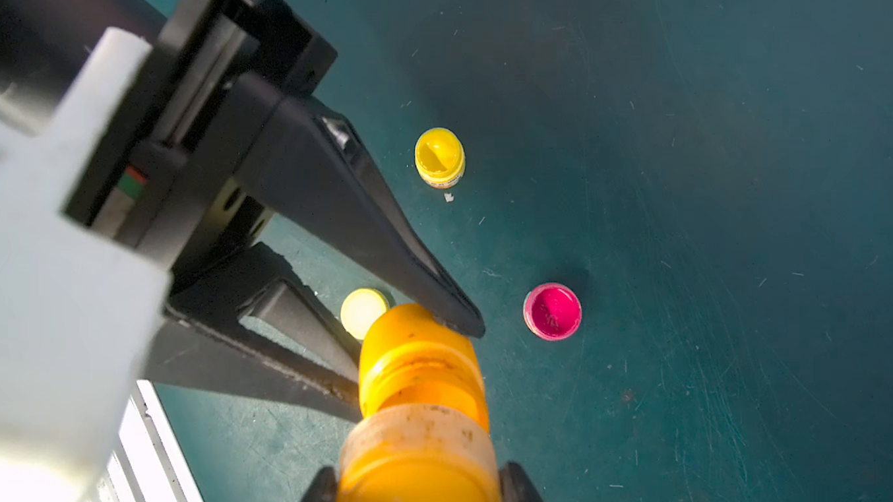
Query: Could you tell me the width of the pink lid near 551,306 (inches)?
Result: 1.4 inches
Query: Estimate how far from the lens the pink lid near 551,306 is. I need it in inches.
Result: 11.2 inches
